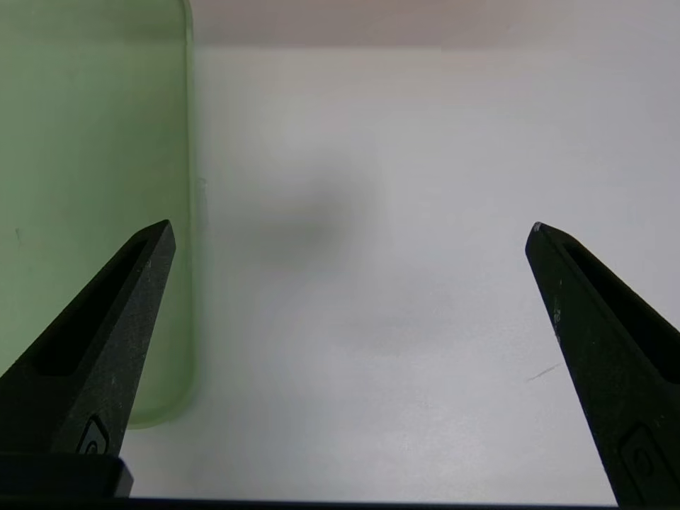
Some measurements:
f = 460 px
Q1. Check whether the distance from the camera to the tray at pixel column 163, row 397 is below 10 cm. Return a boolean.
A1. False

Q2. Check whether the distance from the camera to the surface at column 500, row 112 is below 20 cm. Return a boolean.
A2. False

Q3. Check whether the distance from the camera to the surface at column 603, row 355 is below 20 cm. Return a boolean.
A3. True

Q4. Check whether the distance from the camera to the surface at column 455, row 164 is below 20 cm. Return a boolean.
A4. False

